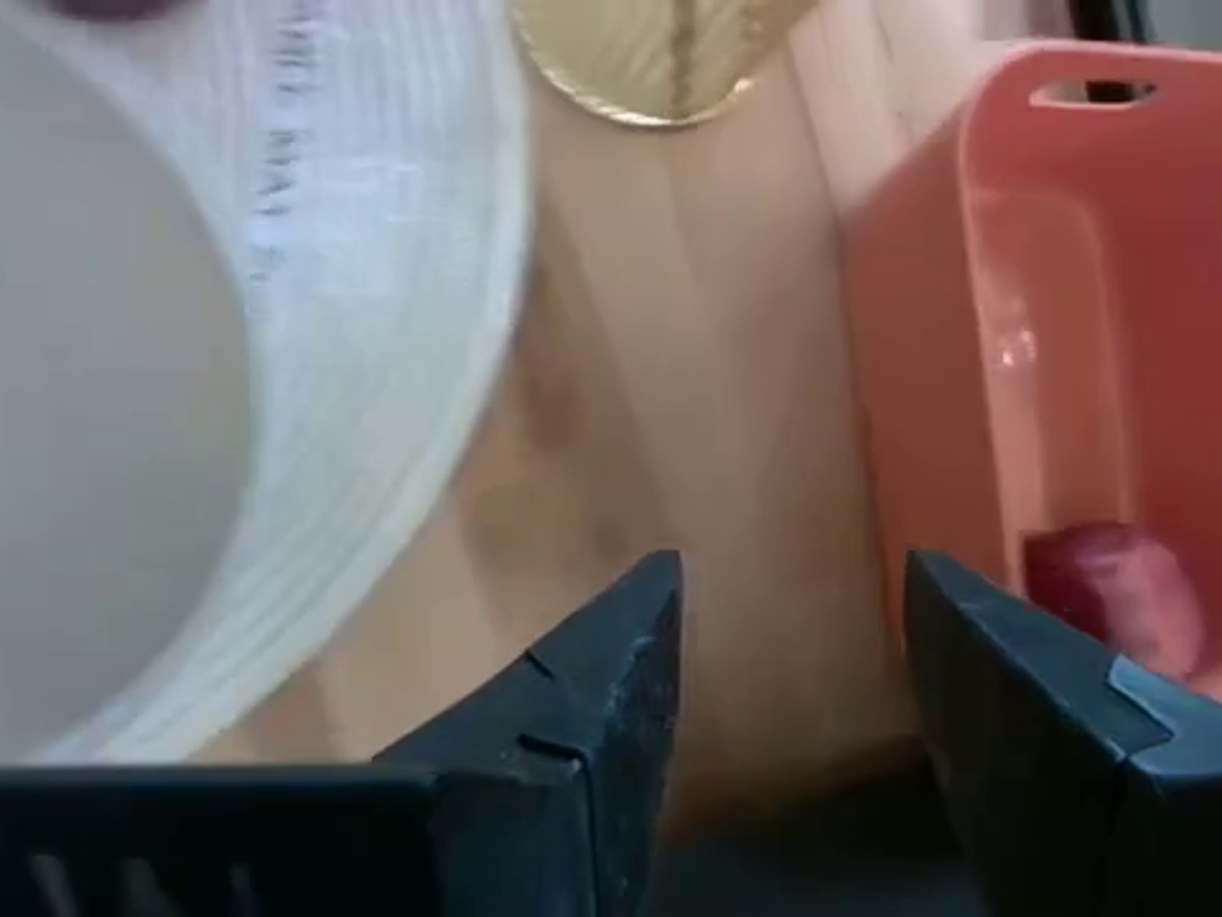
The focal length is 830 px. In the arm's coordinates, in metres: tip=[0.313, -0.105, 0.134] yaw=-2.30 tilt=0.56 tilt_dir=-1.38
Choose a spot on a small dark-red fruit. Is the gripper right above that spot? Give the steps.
Small dark-red fruit: pixel (1108, 584)
Spot straight below the gripper: (594, 558)
Error right in the picture ~ 0.148 m
Error up in the picture ~ -0.008 m
Picture right, in the arm's axes = (cos(yaw), sin(yaw)) = (cos(-2.30), sin(-2.30)) = (-0.666, -0.746)
Picture up, in the arm's axes = (-sin(yaw), cos(yaw)) = (0.746, -0.666)
Move = error right * picture right + error up * picture up = 0.148 * (-0.666, -0.746) + (-0.008) * (0.746, -0.666) = (-0.105, -0.105) m
Goal = tip + move = (0.313, -0.105) + (-0.105, -0.105) = (0.208, -0.210) m
Distance to move = sqrt((-0.105)**2 + (-0.105)**2) = 0.148 m
Lined up (within 0.02 m)? 0.148 >= 0.02, so no
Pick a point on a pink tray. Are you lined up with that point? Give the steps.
Pink tray: pixel (1073, 332)
Spot straight below the gripper: (594, 558)
Error right in the picture ~ 0.190 m
Error up in the picture ~ 0.087 m
Picture right, in the arm's axes = (cos(yaw), sin(yaw)) = (cos(-2.30), sin(-2.30)) = (-0.666, -0.746)
Picture up, in the arm's axes = (-sin(yaw), cos(yaw)) = (0.746, -0.666)
Move = error right * picture right + error up * picture up = 0.190 * (-0.666, -0.746) + 0.087 * (0.746, -0.666) = (-0.062, -0.200) m
Goal = tip + move = (0.313, -0.105) + (-0.062, -0.200) = (0.251, -0.305) m
Distance to move = sqrt((-0.062)**2 + (-0.200)**2) = 0.209 m
Lined up (within 0.02 m)? 0.209 >= 0.02, so no
